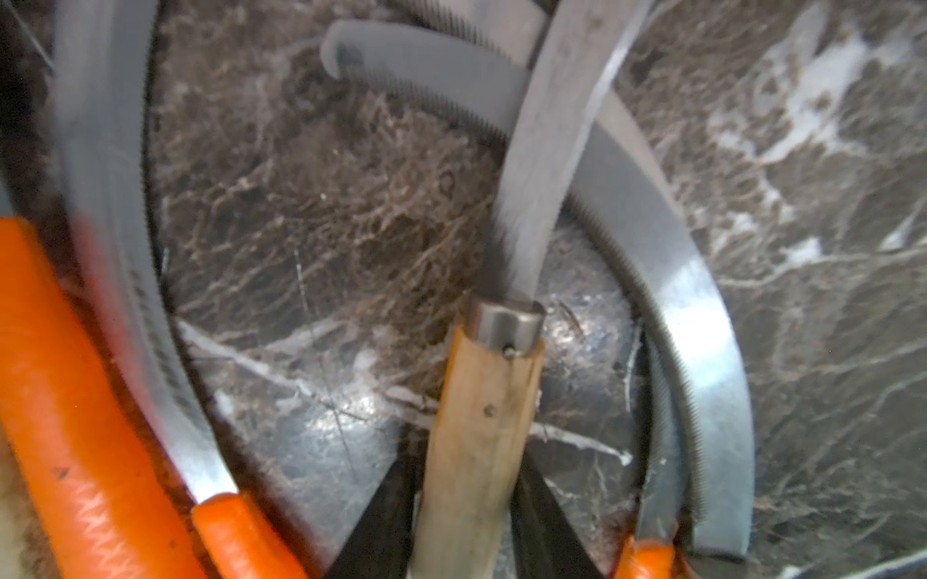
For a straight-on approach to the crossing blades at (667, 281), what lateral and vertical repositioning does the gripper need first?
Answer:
right by 4.6 cm / up by 5.6 cm
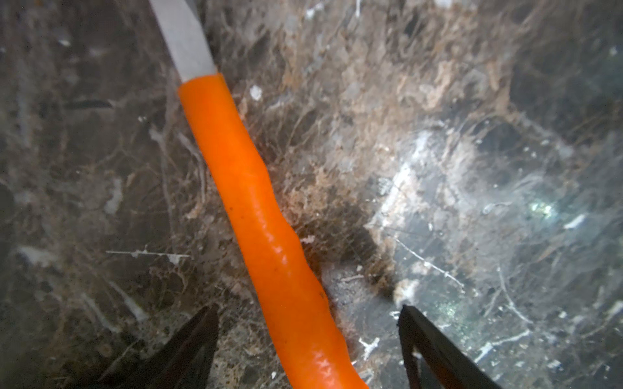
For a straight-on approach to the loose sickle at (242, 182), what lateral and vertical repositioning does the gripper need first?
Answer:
left by 2.2 cm / up by 5.9 cm
